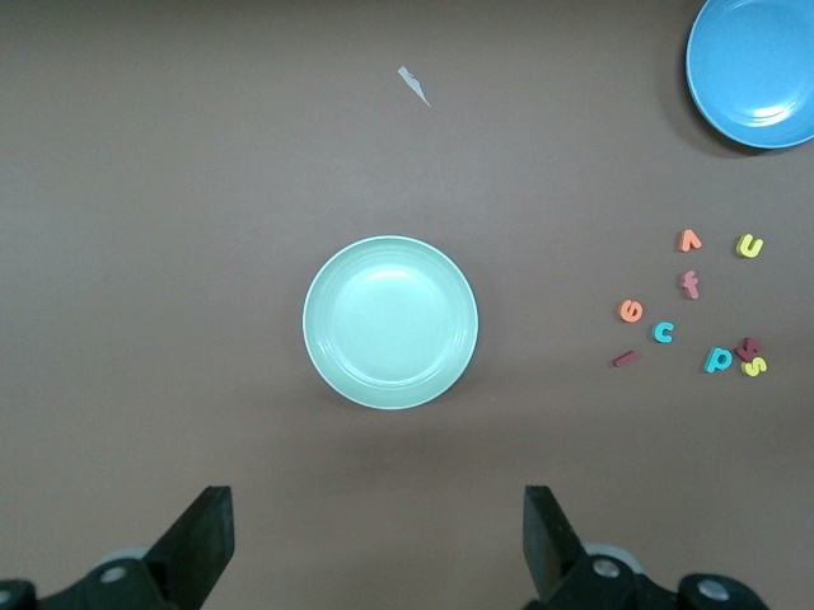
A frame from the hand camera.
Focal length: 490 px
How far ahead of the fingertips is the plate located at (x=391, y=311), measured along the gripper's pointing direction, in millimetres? About 412 millimetres.
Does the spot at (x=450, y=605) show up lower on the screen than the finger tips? Yes.
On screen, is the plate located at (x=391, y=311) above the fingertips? Yes.
